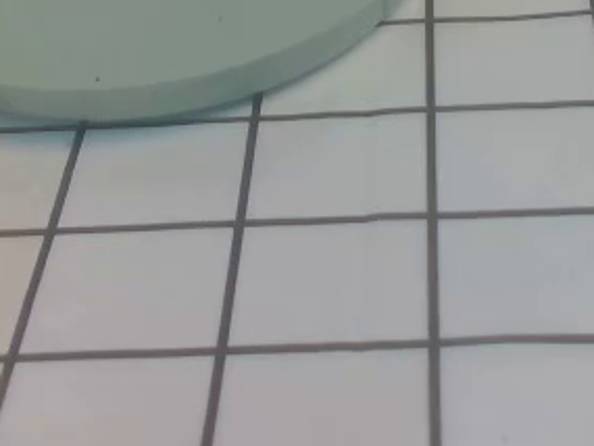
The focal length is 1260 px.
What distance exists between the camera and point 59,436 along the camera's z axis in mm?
273

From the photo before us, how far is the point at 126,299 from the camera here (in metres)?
0.30

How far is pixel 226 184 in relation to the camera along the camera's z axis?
31.8 cm

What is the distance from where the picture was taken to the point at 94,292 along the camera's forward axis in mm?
300

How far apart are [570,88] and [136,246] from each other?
0.12 m

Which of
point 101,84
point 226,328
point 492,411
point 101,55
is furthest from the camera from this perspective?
point 101,55

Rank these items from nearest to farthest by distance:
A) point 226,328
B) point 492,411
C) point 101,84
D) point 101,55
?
point 492,411 < point 226,328 < point 101,84 < point 101,55

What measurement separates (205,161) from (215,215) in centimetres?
2.0

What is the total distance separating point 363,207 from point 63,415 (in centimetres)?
8.4

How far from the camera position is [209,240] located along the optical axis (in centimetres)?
30.6

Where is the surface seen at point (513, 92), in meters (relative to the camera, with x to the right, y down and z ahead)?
(0.057, -0.034, 0.327)

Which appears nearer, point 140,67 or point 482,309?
point 482,309

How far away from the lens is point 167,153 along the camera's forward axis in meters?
0.33

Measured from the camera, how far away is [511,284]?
28.3cm

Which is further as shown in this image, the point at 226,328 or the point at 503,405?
the point at 226,328

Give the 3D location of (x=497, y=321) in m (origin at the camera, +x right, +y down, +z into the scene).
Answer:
(0.044, 0.022, 0.276)

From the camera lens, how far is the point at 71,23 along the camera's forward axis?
368 mm

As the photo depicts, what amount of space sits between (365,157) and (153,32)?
81 mm

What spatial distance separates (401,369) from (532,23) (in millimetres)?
122

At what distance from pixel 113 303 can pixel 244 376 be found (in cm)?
3.9

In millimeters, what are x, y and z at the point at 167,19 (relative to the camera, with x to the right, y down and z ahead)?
(-37, -58, 363)

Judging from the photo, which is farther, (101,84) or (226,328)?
(101,84)

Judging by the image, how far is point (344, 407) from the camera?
10.50 inches
